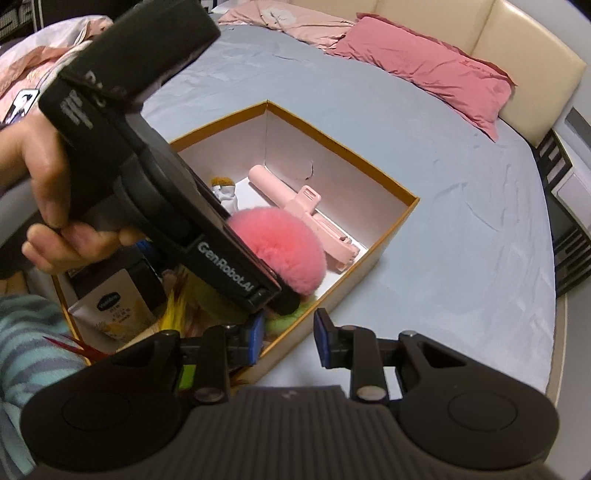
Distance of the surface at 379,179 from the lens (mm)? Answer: ~257 mm
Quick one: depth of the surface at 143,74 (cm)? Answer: ~7.8 cm
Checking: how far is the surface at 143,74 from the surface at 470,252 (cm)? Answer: ~47.2 cm
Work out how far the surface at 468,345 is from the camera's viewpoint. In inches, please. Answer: ~11.7 in
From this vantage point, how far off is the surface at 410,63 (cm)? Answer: ~76.5 cm
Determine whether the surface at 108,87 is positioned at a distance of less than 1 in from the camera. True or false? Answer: false
